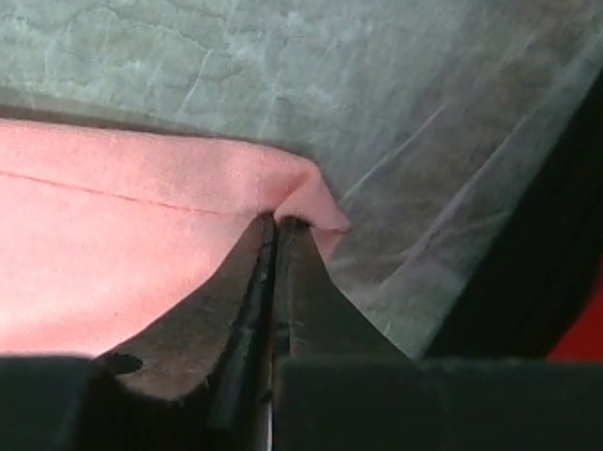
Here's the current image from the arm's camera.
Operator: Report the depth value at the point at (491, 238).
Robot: 166 mm
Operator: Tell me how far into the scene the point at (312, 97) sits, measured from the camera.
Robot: 138 mm
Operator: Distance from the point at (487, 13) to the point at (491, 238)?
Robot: 55 mm
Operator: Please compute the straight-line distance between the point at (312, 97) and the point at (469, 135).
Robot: 36 mm
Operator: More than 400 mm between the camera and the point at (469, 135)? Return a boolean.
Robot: false
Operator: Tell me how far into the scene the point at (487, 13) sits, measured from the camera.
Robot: 134 mm
